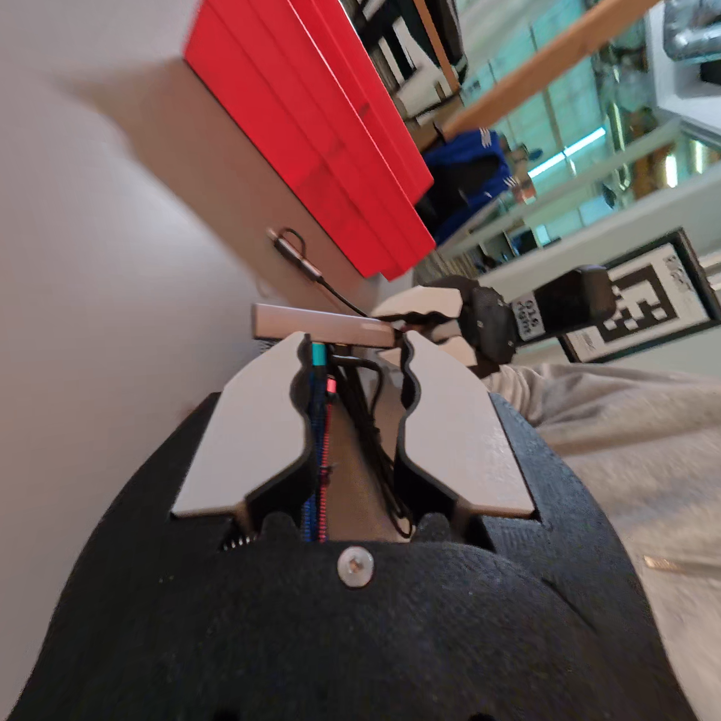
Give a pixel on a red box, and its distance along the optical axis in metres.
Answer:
(312, 136), 0.285 metres

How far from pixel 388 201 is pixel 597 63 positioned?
21.965ft

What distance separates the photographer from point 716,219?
2.275 meters

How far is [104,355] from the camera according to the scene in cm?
14.9

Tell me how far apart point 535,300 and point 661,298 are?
0.744 m

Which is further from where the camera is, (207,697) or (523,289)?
(523,289)

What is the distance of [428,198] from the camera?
7.529ft

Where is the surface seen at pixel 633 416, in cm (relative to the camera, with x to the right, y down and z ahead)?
(31.3, 6.4, 34.7)

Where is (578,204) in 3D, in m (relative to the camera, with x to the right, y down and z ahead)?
(3.343, -2.399, 4.639)

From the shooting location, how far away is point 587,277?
0.215 metres

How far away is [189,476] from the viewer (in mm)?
69

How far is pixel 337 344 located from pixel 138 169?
0.172 metres

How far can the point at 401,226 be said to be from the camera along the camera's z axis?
33.2cm

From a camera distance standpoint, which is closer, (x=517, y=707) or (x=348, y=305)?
(x=517, y=707)

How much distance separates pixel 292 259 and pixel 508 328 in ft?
0.704

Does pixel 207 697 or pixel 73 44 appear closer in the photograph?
pixel 207 697

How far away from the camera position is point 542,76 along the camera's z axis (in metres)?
2.054

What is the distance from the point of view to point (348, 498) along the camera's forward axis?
249 millimetres
